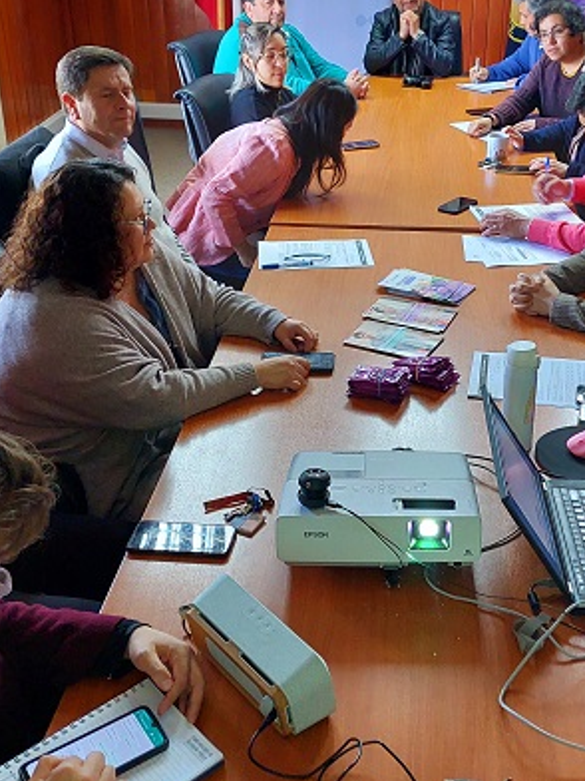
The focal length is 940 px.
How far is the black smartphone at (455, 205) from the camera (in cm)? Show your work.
Edges: (440, 213), (475, 198)
Actual span across the line of sight: about 12.7 cm
Span in pixels = sqrt((475 - 440)^2 + (213 - 198)^2) = 38 px
Depth = focal length * actual span / span in pixels = 940 * 12.7 / 38 = 314.2 cm
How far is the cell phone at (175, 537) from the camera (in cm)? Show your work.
Edges: (129, 537), (234, 542)
Actual span across the line of sight: about 16.9 cm
Span in pixels = sqrt((234 - 129)^2 + (542 - 537)^2) = 105 px
Depth = focal length * actual span / span in pixels = 940 * 16.9 / 105 = 151.3 cm
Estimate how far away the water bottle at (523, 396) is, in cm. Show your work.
Edges: (532, 341), (524, 448)
Actual span across the line of sight: about 19.1 cm
Span in pixels = sqrt((532 - 524)^2 + (448 - 341)^2) = 107 px
Depth = focal length * actual span / span in pixels = 940 * 19.1 / 107 = 167.8 cm
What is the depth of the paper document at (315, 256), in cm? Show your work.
Edges: (257, 256), (371, 253)
Actual span across the line of sight: about 32.6 cm
Span in pixels = sqrt((371 - 257)^2 + (256 - 253)^2) = 114 px
Depth = focal length * actual span / span in pixels = 940 * 32.6 / 114 = 268.8 cm
